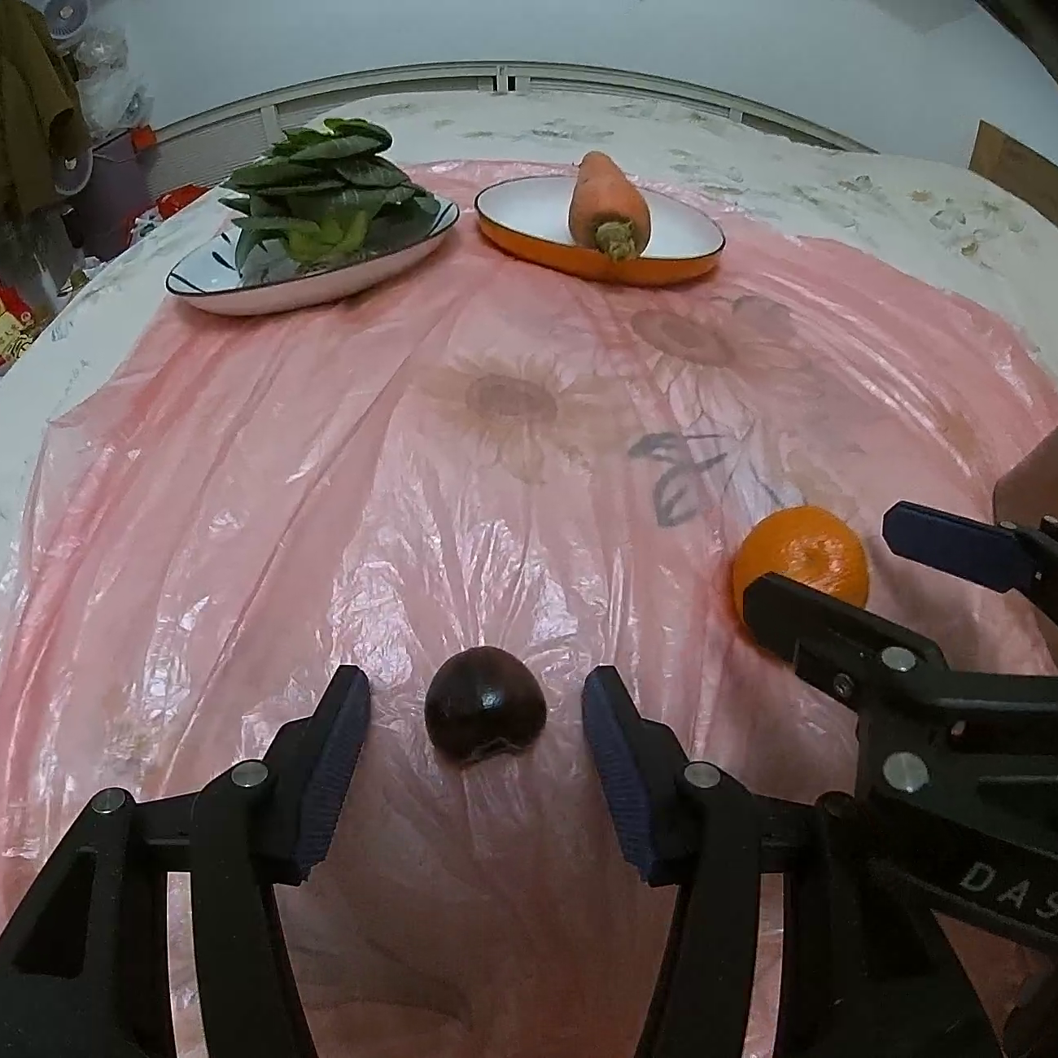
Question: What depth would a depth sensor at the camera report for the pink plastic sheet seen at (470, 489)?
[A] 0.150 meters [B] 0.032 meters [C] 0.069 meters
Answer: A

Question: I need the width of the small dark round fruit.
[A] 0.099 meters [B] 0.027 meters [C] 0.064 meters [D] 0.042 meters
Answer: B

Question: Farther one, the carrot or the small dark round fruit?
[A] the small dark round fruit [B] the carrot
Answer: B

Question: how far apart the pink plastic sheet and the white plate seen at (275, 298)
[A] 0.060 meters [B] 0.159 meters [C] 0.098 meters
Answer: B

